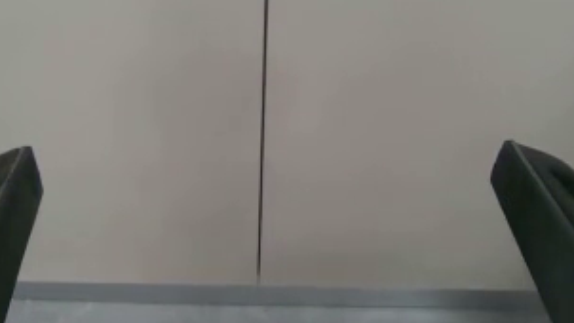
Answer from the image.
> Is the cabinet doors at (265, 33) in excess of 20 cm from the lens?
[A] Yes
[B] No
A
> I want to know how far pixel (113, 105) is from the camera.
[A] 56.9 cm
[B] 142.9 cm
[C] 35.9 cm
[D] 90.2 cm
A
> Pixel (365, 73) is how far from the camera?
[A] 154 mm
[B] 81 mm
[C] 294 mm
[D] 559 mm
D
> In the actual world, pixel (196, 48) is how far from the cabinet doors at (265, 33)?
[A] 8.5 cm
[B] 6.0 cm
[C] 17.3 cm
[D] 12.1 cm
B
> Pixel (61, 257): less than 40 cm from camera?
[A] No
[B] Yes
A
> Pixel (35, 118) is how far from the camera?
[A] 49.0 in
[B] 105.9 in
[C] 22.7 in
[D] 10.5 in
C
